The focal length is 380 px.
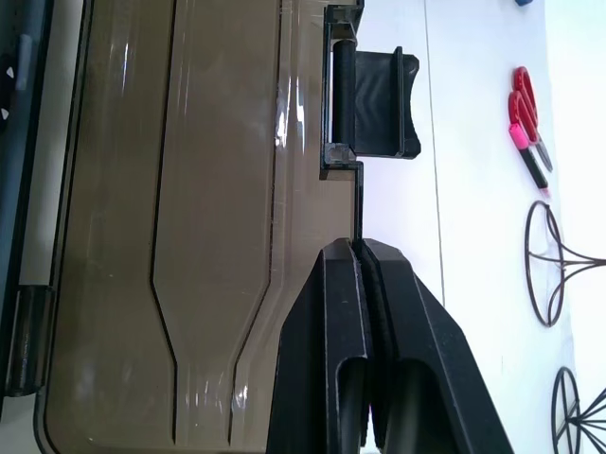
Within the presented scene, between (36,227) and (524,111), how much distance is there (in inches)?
19.96

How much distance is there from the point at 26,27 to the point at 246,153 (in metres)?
0.079

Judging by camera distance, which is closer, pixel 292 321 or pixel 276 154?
pixel 292 321

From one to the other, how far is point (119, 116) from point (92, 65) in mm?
23

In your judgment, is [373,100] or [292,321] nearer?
[292,321]

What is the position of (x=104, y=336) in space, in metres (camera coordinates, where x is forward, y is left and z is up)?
(0.118, 0.062, -0.035)

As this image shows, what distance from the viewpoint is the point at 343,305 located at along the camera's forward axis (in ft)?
0.217

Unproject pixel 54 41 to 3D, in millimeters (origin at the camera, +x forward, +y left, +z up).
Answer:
(127, 84, 64)

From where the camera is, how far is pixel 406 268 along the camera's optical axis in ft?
0.244

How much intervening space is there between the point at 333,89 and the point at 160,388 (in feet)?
0.362

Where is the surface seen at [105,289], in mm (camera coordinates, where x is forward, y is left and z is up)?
(119, 62, -20)

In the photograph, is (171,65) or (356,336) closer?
(356,336)

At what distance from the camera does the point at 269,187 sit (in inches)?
5.45

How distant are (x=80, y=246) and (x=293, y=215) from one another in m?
0.072

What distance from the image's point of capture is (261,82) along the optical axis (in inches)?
5.63

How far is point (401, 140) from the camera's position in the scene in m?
0.107

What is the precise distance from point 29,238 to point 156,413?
70 mm

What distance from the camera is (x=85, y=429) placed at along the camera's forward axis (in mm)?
113

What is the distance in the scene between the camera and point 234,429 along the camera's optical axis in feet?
0.415

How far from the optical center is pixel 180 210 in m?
0.131

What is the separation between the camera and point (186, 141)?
0.443 ft
